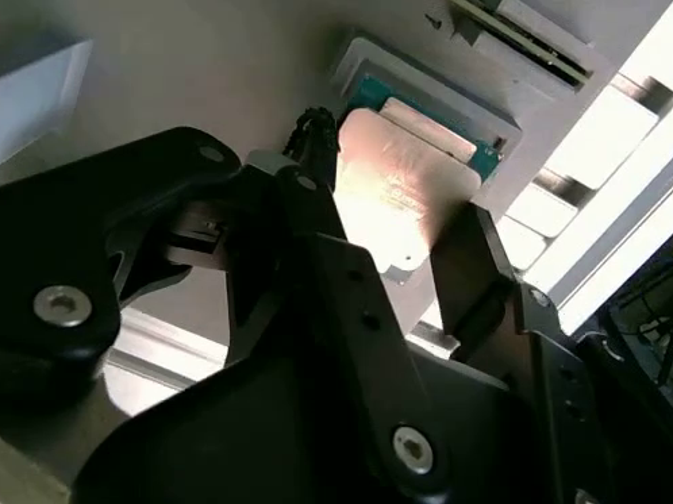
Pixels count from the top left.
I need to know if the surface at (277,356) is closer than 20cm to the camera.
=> yes
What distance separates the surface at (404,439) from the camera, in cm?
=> 6.7cm
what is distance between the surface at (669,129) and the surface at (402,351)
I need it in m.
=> 0.146m
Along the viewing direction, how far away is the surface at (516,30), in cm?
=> 12.8cm
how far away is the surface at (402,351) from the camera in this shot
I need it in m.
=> 0.080m
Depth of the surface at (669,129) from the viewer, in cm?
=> 17.0cm
